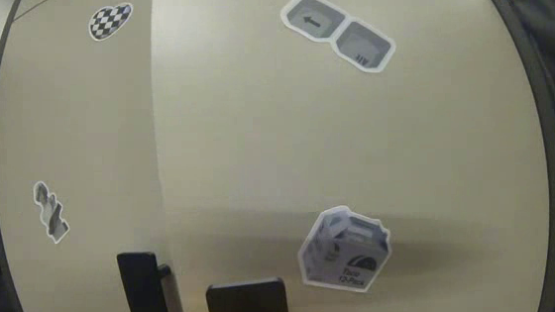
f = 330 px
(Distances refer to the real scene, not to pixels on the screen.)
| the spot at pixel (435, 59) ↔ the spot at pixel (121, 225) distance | 25.6 centimeters |
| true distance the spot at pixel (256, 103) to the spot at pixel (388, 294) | 14.5 centimeters |
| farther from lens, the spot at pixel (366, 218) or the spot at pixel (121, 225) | the spot at pixel (121, 225) |
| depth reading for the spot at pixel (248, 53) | 17.8 centimeters |
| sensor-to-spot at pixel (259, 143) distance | 17.3 centimeters |
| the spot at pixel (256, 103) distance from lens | 17.5 centimeters |
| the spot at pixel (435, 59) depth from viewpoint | 16.7 centimeters |
